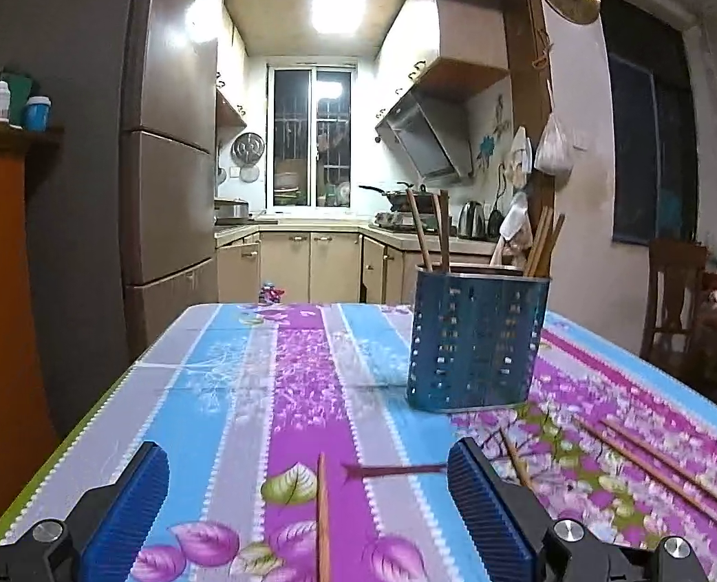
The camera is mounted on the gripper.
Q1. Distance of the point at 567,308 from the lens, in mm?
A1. approximately 1701 mm

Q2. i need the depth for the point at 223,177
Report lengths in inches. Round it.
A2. approximately 137 in

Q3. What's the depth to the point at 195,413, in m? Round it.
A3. approximately 0.38 m

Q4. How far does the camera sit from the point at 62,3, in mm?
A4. approximately 701 mm

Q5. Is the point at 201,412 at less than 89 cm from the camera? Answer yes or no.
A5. yes

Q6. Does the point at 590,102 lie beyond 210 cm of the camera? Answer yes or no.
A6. no

